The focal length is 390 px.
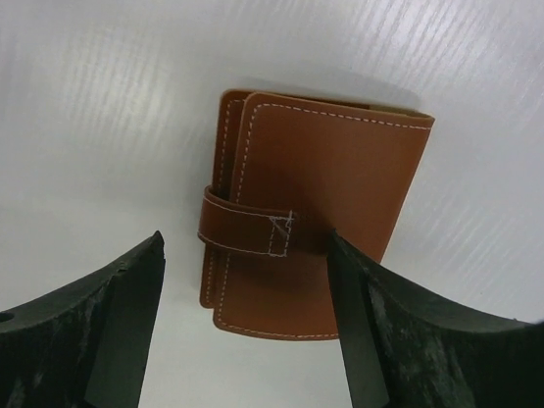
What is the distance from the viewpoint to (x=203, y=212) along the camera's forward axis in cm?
14.6

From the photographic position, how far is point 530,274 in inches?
7.60

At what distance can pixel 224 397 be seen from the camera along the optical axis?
0.23 metres

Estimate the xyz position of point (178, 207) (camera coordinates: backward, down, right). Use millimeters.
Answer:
(-170, 1, -41)

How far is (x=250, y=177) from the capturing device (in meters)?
0.14

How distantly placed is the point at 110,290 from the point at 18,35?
10.6 centimetres

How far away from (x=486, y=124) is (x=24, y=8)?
0.591 feet

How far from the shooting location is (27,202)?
0.17 metres

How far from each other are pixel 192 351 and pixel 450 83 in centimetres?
18.4

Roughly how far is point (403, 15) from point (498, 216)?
10.1 cm

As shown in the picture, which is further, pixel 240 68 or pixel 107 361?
pixel 240 68

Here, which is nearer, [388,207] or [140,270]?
[140,270]

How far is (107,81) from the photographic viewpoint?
0.14 m

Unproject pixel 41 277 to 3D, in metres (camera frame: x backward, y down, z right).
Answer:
(-0.187, 0.036, -0.115)

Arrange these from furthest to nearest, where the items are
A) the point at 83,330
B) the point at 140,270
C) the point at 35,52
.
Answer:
the point at 35,52 > the point at 140,270 > the point at 83,330

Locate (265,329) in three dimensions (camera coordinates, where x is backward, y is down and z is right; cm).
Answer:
(-17.3, 5.6, -0.3)

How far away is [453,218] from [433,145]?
38 millimetres

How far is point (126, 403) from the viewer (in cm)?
10.5

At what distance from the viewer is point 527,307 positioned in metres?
0.20

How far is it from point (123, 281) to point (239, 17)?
3.83 inches

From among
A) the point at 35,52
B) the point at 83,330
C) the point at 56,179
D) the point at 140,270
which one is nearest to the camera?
the point at 83,330

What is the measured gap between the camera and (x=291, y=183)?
5.45 inches

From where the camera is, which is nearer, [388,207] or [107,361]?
[107,361]
